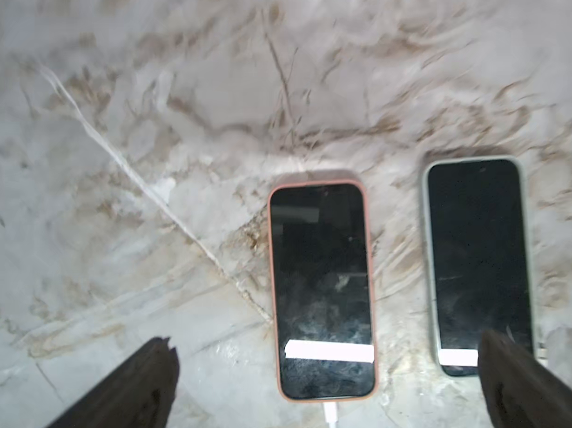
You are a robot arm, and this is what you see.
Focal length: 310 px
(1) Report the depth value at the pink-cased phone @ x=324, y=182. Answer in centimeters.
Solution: 22.9
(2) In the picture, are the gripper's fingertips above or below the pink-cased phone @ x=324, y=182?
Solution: Below
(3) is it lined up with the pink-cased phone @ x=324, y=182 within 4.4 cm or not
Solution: Yes
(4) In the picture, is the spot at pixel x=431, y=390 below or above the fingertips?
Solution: Below
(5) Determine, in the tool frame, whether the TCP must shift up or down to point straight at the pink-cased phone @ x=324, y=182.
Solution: down
